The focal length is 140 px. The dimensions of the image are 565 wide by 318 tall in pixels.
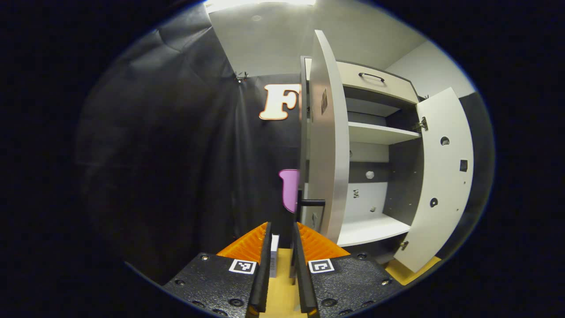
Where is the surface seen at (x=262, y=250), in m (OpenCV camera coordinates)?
(-0.016, 0.083, 0.093)

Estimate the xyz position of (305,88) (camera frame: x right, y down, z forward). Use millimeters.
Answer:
(73, -254, 383)

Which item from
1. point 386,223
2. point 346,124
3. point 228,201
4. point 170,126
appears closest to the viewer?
point 346,124

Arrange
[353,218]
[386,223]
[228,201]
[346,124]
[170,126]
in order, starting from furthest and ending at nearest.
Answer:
1. [228,201]
2. [353,218]
3. [386,223]
4. [170,126]
5. [346,124]

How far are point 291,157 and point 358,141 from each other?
40.6 cm

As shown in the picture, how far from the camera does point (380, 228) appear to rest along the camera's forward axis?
43.5 centimetres

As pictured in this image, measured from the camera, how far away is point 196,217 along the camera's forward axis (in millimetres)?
500

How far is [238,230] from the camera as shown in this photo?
2.835 ft

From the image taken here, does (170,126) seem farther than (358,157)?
No

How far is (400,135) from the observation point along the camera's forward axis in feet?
1.34

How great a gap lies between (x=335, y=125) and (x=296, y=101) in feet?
2.69

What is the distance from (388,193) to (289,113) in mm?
810

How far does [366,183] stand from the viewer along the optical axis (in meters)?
0.64

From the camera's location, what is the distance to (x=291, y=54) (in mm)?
1148

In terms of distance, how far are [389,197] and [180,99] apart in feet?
3.62

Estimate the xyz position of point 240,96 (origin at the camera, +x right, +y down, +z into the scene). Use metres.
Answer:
(-0.303, -0.543, 0.907)

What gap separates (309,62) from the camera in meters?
0.40

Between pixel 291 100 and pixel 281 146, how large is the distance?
0.36 metres

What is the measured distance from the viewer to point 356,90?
40.9 cm

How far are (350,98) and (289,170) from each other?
1.831ft

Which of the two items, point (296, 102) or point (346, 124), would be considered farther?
point (296, 102)

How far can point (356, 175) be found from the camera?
0.64 metres

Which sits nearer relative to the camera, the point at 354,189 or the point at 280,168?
the point at 354,189
